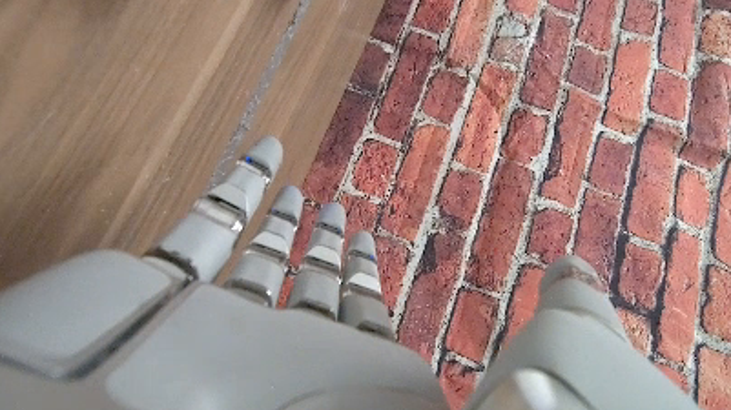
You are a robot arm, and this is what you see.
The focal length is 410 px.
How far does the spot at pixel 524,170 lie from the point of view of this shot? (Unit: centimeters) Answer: Approx. 62.4 cm
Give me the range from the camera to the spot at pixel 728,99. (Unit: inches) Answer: Approx. 25.8 in
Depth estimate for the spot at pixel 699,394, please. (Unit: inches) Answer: Approx. 21.4 in
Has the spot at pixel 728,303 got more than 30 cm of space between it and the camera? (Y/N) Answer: Y
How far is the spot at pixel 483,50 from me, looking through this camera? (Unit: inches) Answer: Approx. 26.7 in
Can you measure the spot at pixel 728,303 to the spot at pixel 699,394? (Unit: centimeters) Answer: Approx. 13.3 cm
